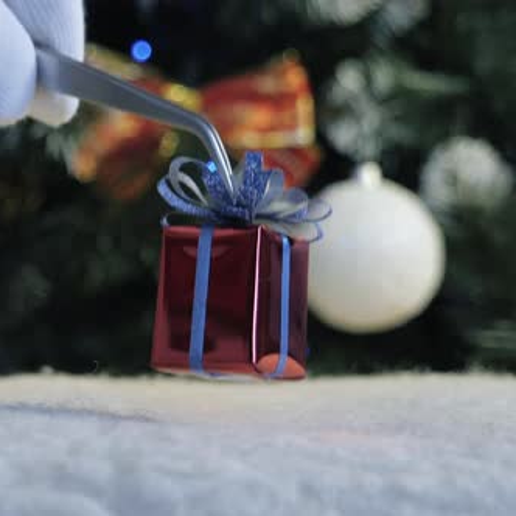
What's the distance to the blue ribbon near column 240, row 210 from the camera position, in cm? 42.5 cm
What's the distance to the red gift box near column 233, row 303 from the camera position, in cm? 41.9 cm
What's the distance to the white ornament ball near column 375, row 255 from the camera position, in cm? 73.5 cm
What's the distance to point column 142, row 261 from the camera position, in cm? 79.4 cm
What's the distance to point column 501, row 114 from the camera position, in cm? 83.1 cm
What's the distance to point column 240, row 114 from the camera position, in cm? 77.9 cm
